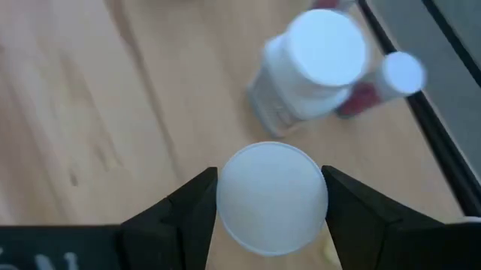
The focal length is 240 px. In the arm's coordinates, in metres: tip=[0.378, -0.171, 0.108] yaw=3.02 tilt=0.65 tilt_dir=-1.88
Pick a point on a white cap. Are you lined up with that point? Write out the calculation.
White cap: pixel (271, 186)
Where the gripper would land if it went straight down: (267, 178)
Gap right in the image ≈ -0.002 m
Gap up in the image ≈ -0.004 m
Image right, in the arm's axes = (cos(yaw), sin(yaw)) = (cos(3.02), sin(3.02)) = (-0.993, 0.121)
Image up, in the arm's axes = (-sin(yaw), cos(yaw)) = (-0.121, -0.993)
Move = gap right · image right + gap up · image up = -0.002 · (-0.993, 0.121) + (-0.004) · (-0.121, -0.993) = (0.002, 0.004) m
Target = tip + move = (0.378, -0.171) + (0.002, 0.004) = (0.380, -0.167) m
Distance to move = √(0.002² + 0.004²) = 0.004 m
Lined up (within 0.02 m)? 0.004 < 0.02, so yes
